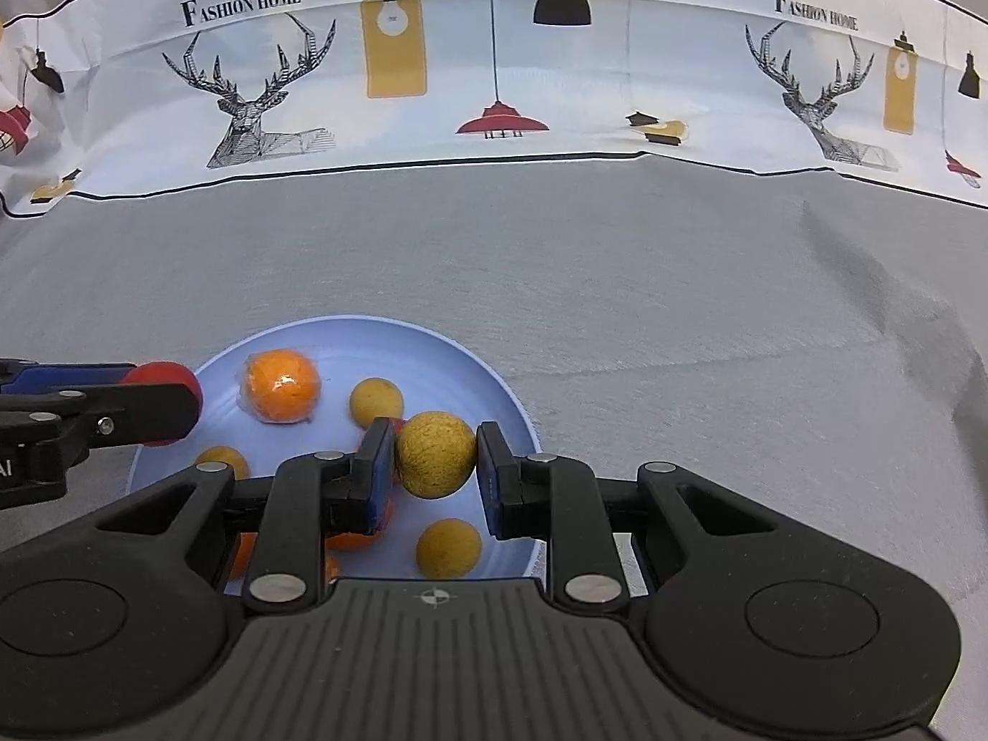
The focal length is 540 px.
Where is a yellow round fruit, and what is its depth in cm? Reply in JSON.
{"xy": [435, 453], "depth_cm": 12.9}
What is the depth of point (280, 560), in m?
0.06
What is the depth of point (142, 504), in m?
0.07
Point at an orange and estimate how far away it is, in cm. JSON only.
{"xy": [282, 386], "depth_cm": 25.6}
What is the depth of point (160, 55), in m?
0.48
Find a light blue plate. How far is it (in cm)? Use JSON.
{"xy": [471, 371], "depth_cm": 26.6}
